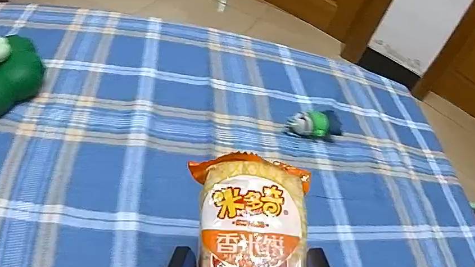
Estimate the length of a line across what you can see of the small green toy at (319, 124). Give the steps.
True size: about 5.1 cm
Edge pixels: (285, 126), (341, 124)
Size in the image = sqrt((341 - 285)^2 + (126 - 124)^2) = 56 px
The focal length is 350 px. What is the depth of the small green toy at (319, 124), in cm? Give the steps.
Depth = focal length * true size / size in the image = 350 * 5.1 / 56 = 31.9 cm
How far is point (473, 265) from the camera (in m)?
0.27
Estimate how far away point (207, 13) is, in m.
1.61
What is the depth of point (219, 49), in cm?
35.2
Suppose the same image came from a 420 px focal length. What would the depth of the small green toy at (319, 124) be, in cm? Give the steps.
Depth = focal length * true size / size in the image = 420 * 5.1 / 56 = 38.2 cm
